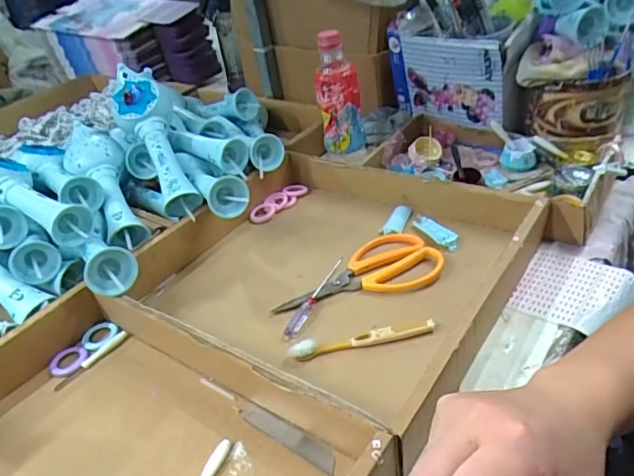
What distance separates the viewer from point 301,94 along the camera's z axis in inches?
37.84

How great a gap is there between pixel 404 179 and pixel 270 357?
30.1 centimetres

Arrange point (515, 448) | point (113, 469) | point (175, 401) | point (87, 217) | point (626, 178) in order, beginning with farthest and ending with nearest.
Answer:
point (626, 178)
point (87, 217)
point (175, 401)
point (113, 469)
point (515, 448)

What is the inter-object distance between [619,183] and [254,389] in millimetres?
550

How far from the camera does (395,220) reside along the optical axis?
0.647 meters

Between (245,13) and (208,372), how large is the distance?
2.096 feet

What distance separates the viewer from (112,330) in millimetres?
549

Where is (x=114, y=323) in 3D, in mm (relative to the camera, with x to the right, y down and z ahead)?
(-219, 92, 553)

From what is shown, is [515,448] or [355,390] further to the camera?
[355,390]

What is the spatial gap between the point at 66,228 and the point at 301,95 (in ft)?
1.753

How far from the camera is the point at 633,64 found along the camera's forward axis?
687 millimetres

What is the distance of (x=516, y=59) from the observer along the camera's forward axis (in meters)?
0.705

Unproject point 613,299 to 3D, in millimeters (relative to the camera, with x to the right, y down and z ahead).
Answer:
(290, 60, 499)

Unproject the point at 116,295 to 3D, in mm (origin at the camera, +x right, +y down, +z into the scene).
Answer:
(-203, 58, 518)

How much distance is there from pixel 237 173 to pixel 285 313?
236 mm

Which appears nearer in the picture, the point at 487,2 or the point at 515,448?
the point at 515,448

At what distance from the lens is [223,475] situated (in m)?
0.395

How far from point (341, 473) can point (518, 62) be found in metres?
0.589

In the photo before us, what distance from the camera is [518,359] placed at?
45.6 cm

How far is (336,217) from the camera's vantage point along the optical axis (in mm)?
684

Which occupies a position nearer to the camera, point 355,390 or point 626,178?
point 355,390

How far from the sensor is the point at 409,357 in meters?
0.471

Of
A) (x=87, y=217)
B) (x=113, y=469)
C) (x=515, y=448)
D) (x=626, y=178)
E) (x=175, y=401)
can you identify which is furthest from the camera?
(x=626, y=178)
